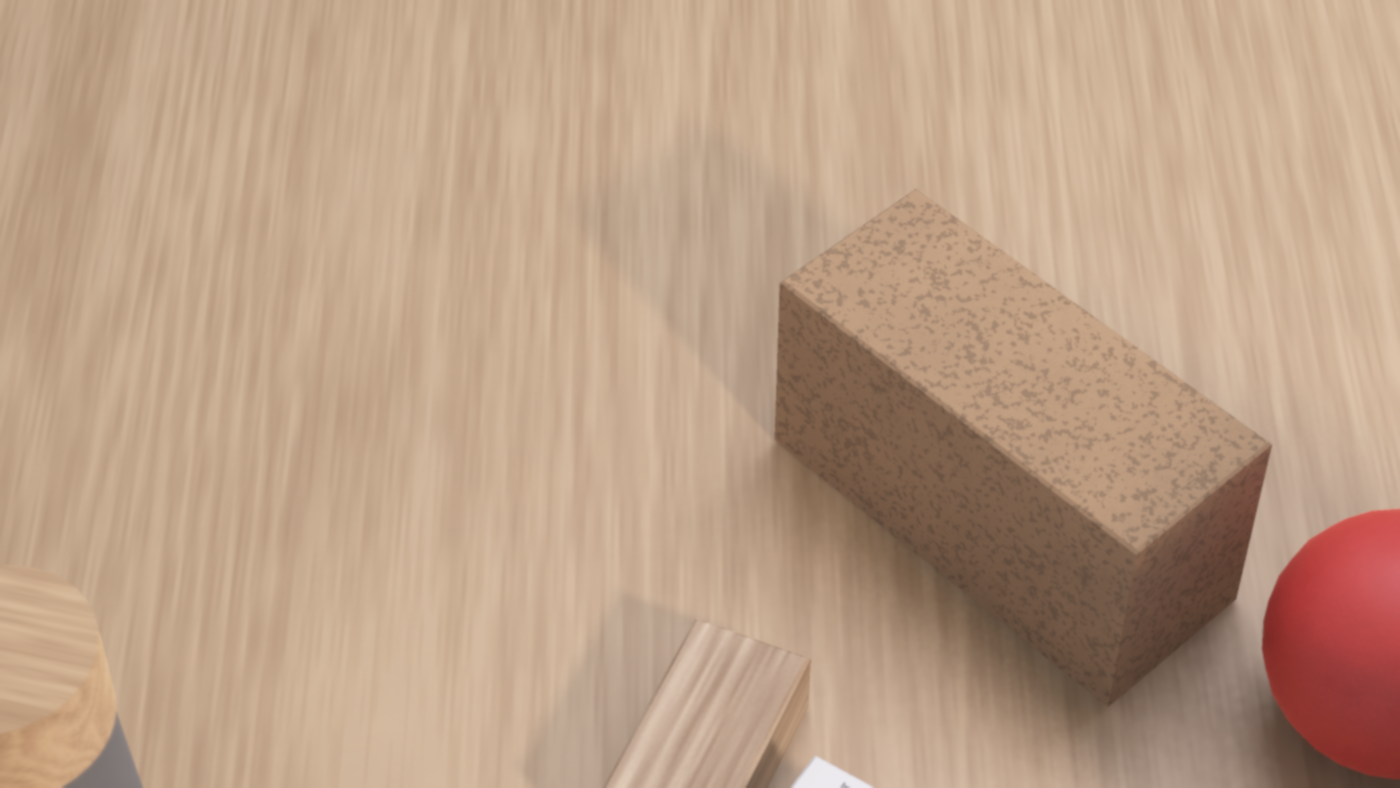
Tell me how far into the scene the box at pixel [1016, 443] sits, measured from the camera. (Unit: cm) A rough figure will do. 66 cm
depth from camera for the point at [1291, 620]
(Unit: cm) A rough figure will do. 65 cm
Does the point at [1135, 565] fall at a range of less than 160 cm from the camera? yes
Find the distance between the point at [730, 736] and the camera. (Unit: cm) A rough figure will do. 66 cm
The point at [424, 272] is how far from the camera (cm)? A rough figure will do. 78 cm
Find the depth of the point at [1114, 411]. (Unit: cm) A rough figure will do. 67 cm
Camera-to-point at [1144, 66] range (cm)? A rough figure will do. 83 cm
